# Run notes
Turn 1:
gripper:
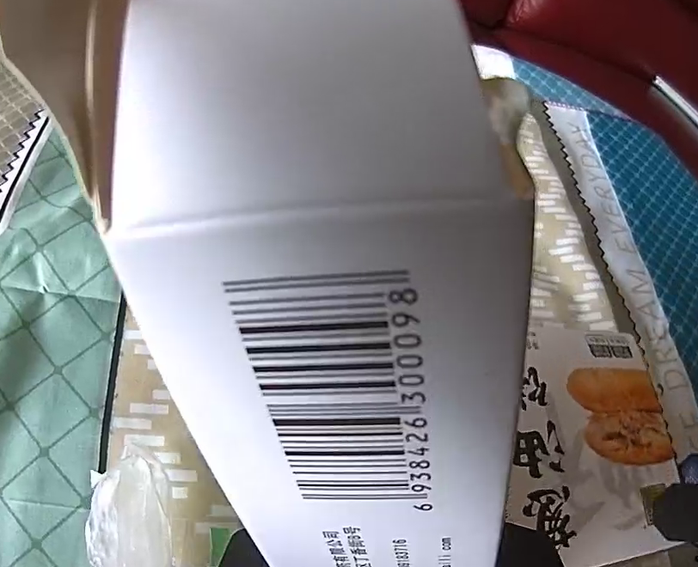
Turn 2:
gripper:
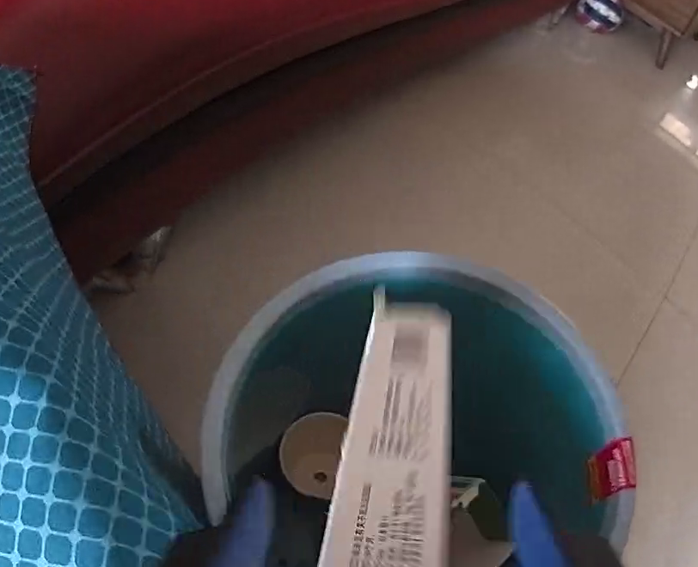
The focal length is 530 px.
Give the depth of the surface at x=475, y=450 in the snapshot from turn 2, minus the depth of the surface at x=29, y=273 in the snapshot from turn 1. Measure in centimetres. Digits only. 18.2
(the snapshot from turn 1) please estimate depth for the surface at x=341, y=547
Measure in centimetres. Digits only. 6.9
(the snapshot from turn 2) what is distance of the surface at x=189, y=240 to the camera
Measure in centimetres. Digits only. 81.4
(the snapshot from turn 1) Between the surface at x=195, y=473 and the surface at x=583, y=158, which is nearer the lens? surface at x=195, y=473
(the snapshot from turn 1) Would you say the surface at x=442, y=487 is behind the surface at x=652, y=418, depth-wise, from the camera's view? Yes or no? no
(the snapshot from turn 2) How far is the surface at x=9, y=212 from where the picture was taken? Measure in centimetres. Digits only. 29.6
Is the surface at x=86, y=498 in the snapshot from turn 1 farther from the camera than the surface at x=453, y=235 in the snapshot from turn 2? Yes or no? no
